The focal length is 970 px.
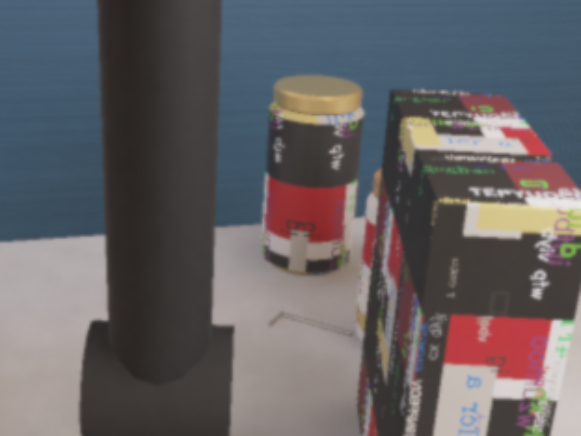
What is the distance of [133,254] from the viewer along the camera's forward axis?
376mm

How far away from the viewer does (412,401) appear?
42.9 centimetres

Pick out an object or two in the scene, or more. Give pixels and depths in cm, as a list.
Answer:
- box [464,343]: 41.8 cm
- jar [311,174]: 77.1 cm

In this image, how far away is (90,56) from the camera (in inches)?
42.27

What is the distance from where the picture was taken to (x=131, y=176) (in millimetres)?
360

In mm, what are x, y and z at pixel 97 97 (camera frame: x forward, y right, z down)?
(1094, -218, -136)

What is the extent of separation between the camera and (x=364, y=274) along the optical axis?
2.268 ft

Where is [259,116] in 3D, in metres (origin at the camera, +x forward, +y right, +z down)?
(1.165, -0.037, -0.121)

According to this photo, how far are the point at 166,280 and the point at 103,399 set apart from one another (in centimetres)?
6.3

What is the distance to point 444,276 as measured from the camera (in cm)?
40.6

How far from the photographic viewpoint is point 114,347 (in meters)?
0.406

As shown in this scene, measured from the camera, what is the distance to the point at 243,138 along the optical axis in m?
1.169
